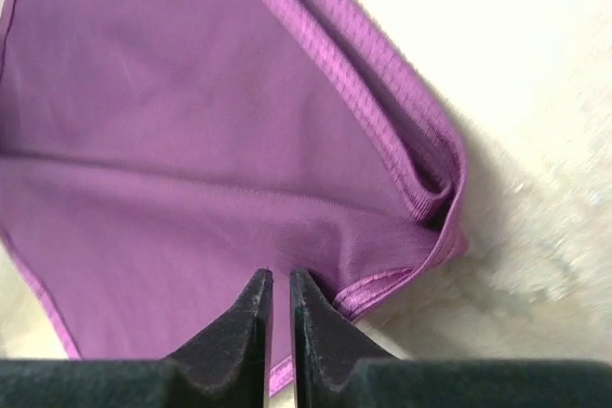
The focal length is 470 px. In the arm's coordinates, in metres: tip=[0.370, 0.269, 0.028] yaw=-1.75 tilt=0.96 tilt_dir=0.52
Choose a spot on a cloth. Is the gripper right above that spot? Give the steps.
Cloth: at (214, 134)
Spot straight below the gripper: (304, 269)
Gap right in the picture ≈ -0.041 m
Gap up in the picture ≈ 0.043 m
Picture right, in the arm's axes = (cos(yaw), sin(yaw)) = (cos(-1.75), sin(-1.75)) = (-0.178, -0.984)
Picture up, in the arm's axes = (-sin(yaw), cos(yaw)) = (0.984, -0.178)
Move = gap right × picture right + gap up × picture up = -0.041 × (-0.178, -0.984) + 0.043 × (0.984, -0.178) = (0.050, 0.033) m
New position = tip + move = (0.370, 0.269) + (0.050, 0.033) = (0.420, 0.302) m
Distance to move = √(0.050² + 0.033²) = 0.060 m
Lined up (within 0.02 m)? 0.060 ≥ 0.02, so no
